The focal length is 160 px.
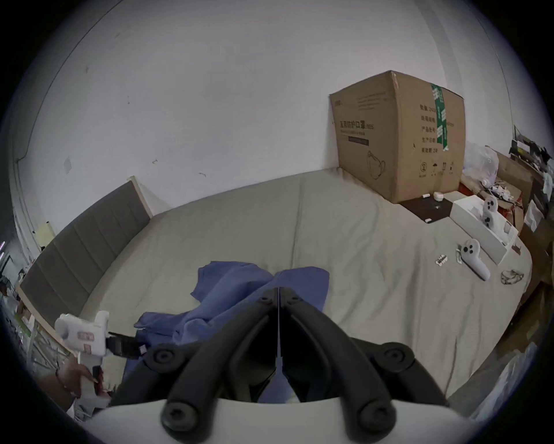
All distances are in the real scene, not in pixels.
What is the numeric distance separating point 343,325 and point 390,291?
0.126 m

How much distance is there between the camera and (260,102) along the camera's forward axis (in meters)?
0.819

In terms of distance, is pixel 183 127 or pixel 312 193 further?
pixel 183 127

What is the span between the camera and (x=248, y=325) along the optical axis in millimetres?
67

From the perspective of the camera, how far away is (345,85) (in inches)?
29.78

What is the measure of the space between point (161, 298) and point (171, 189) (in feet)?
3.105

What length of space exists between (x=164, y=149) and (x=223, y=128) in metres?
0.460

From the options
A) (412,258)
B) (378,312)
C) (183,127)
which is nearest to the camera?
(378,312)

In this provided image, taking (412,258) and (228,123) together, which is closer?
(412,258)

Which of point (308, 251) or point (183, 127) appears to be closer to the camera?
point (308, 251)

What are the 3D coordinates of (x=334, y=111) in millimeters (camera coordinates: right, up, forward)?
(362, 697, 836)

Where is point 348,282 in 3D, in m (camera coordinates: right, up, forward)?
(0.156, -0.131, 0.319)

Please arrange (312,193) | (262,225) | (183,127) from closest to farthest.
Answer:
1. (262,225)
2. (312,193)
3. (183,127)

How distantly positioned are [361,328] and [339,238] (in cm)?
26.1

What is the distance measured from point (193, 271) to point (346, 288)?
43.4cm

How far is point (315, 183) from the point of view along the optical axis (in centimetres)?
84.3

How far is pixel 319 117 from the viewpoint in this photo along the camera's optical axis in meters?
0.884

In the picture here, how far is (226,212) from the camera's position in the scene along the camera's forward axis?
2.558 ft

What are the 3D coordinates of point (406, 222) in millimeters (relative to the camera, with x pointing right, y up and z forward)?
(426, 0, 428)

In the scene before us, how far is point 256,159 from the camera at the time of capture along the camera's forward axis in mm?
1008

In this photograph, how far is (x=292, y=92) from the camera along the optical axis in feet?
2.599

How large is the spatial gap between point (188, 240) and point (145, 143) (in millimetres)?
908

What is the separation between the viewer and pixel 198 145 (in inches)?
36.35
